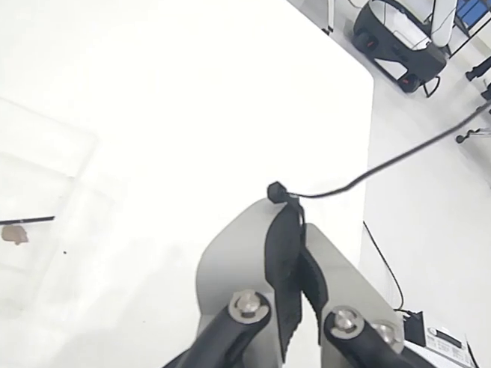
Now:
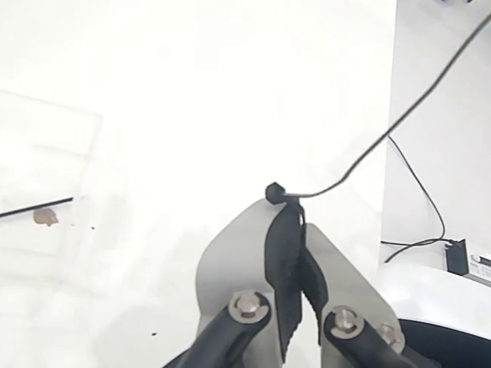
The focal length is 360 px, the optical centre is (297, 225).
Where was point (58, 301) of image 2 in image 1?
[14, 327]
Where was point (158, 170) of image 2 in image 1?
[143, 201]
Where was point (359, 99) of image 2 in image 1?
[339, 162]
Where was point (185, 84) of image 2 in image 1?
[180, 125]
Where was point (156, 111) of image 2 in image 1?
[148, 146]
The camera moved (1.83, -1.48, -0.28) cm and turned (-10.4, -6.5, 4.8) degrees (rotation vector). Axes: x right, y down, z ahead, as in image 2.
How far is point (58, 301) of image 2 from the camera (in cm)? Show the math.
In image 1: (14, 327)
Lens distortion: too large to triangulate
Depth by eye ≈ 19.9 cm
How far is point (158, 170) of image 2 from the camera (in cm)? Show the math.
In image 1: (143, 201)
Lens distortion: small
Corrected for the turn = (143, 201) rotated by (10.4, 6.5, -4.8) degrees = (182, 148)
Parallax in x = 182 - 158 = 24 px
Pixels from centre = 182 - 297 = -115 px
Depth = (focal length × move right - pixels from centre × move ahead) / parallax = (360 × 1.83 - (-115) × (-0.28)) / 24 = (658.8 - 32.2) / 24 = 626.6 / 24 = 26.1 cm
